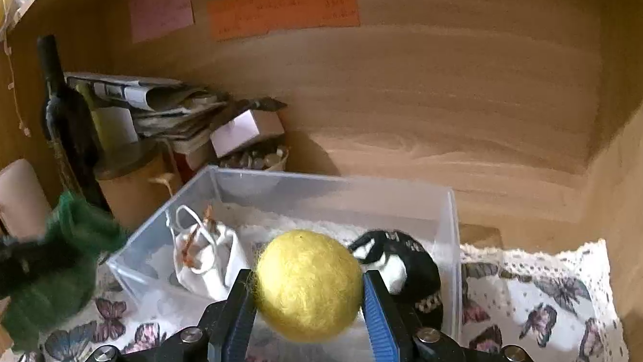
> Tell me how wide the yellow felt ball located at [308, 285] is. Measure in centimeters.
4.2 centimeters, roughly.
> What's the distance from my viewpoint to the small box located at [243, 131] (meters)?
0.349 meters.
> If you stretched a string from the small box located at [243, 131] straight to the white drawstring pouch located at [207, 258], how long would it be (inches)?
I'd say 6.6 inches.
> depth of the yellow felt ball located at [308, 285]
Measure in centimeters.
I'd say 10.4 centimeters.
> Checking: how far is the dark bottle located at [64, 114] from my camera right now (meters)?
It's about 0.256 meters away.
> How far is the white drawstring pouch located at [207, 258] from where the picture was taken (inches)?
Close to 10.1 inches.
